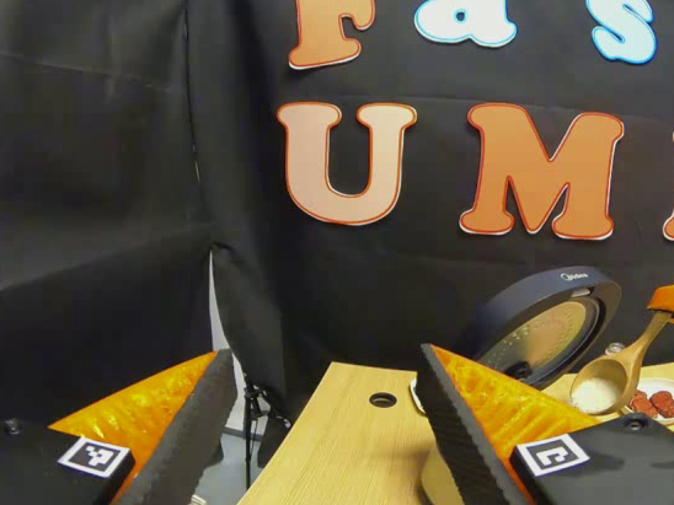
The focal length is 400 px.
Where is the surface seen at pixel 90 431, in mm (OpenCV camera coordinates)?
(-67, 62, 86)

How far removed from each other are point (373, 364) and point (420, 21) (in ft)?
3.202

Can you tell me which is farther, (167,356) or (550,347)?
(167,356)

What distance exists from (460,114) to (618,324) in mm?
704

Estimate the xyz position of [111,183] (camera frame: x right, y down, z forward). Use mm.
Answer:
(-435, -135, 659)

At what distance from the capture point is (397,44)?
748mm

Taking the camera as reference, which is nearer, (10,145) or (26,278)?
(10,145)

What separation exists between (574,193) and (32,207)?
102.6 cm

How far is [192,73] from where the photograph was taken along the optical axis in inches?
34.01

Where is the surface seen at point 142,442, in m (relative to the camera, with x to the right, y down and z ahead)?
(-0.051, 0.062, 0.086)

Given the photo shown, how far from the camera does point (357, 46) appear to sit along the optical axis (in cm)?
77.0

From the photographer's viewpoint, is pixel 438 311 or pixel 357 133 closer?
pixel 357 133

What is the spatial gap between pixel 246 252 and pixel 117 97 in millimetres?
566

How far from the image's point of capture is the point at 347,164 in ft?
2.836

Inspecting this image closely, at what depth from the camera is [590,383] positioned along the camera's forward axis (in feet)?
1.206

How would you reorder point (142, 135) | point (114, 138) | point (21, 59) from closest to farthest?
point (21, 59), point (114, 138), point (142, 135)

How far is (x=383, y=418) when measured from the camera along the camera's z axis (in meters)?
0.720

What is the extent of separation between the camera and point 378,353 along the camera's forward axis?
1.010 m

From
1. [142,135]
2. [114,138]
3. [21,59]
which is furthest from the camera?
[142,135]

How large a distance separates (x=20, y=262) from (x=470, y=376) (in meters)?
0.615

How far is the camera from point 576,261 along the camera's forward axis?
77.9cm

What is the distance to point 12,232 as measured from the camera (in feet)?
1.451

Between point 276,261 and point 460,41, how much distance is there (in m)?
0.787
